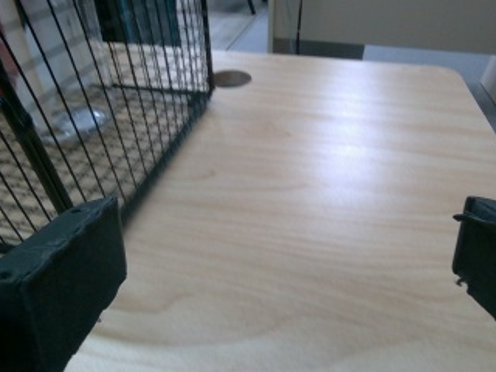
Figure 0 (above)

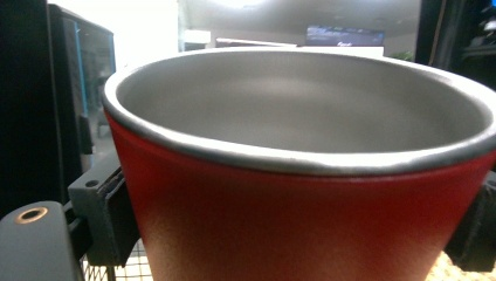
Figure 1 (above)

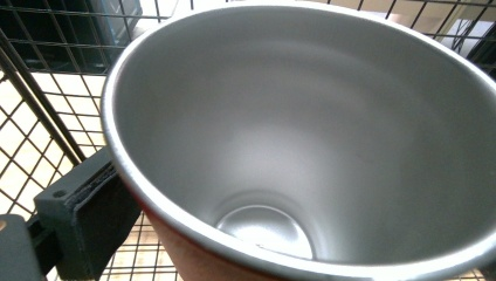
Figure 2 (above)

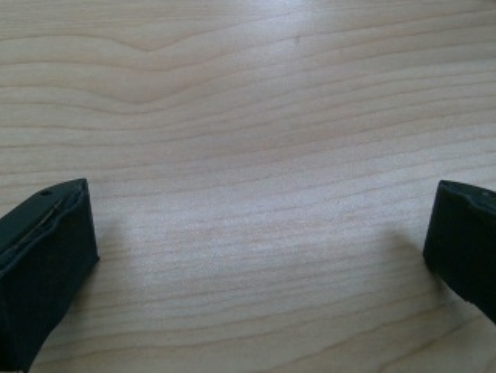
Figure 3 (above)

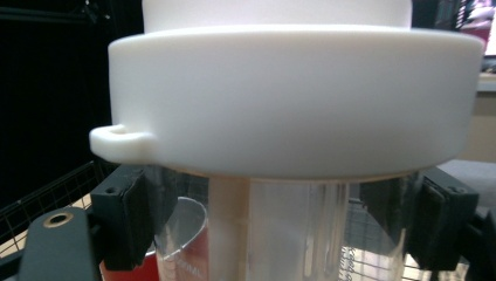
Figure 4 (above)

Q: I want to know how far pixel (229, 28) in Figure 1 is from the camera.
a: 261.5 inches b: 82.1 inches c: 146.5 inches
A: c
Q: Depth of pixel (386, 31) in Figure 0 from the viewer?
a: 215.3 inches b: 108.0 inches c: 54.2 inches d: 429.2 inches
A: c
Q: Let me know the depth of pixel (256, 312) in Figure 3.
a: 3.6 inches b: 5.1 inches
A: a
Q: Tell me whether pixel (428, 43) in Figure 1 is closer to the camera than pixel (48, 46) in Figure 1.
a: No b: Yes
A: a
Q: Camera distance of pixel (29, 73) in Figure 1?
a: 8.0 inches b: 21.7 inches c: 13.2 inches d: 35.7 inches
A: d
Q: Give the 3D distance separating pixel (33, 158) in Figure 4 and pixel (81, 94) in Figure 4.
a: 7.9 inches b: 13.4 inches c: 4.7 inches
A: b
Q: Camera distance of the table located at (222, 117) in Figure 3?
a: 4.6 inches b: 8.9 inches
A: a
